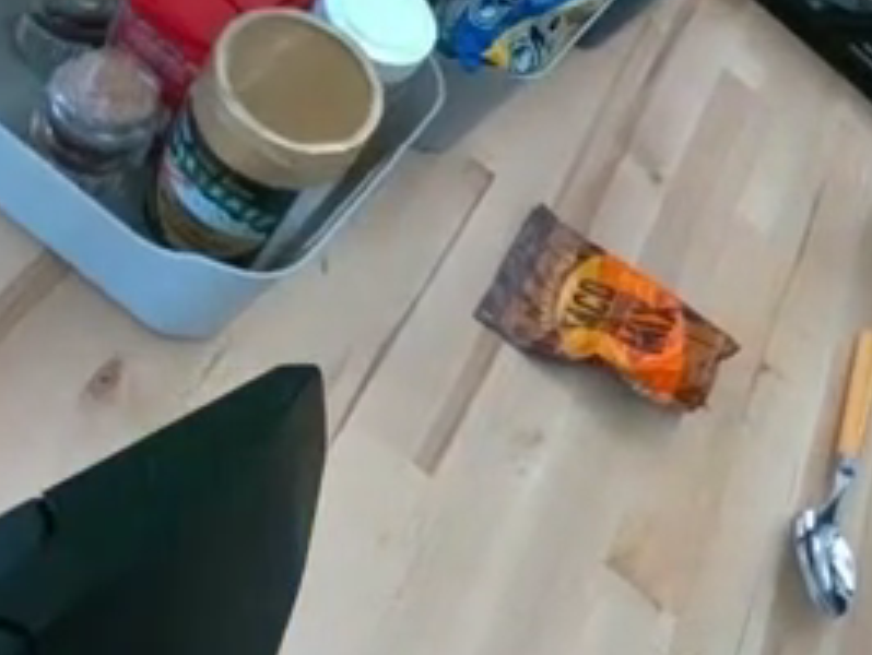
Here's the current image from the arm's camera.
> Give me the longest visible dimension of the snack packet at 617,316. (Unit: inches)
It's about 4.6in long.
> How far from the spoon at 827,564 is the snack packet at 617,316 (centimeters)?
roughly 15.9cm
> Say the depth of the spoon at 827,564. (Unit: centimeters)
51.6cm, roughly.
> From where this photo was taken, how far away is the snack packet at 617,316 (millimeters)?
Roughly 513mm.
